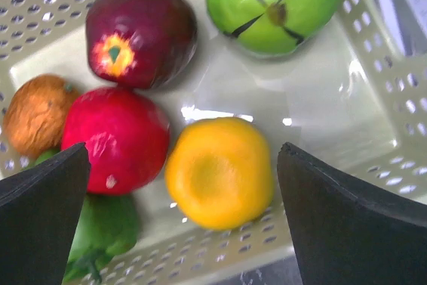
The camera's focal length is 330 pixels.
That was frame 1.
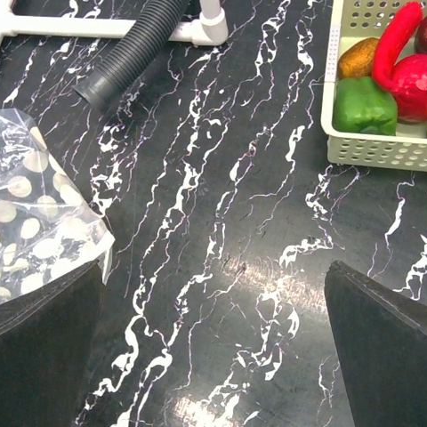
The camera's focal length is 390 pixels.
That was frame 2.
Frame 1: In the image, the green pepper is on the left.
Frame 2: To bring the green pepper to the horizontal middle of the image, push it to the left.
